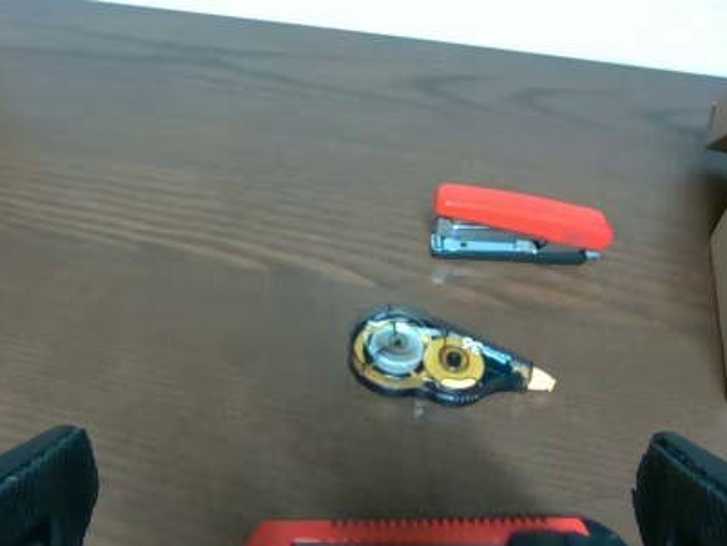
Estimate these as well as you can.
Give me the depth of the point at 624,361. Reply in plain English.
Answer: The point at 624,361 lies at roughly 11.8 inches from the camera.
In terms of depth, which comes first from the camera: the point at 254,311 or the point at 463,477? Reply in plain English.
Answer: Of the point at 254,311 and the point at 463,477, the lower depth value goes to the point at 463,477.
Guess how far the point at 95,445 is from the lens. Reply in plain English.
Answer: The distance between the lens and the point at 95,445 is 9.9 inches.
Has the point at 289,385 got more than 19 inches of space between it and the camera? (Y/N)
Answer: N
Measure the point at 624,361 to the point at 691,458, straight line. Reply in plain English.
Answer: The 3D distance between the point at 624,361 and the point at 691,458 comes to 9.1 inches.
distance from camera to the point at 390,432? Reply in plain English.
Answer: The distance from the camera to the point at 390,432 comes out to 10.4 inches.
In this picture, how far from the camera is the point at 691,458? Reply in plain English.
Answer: From the lens, the point at 691,458 is about 3.3 inches away.
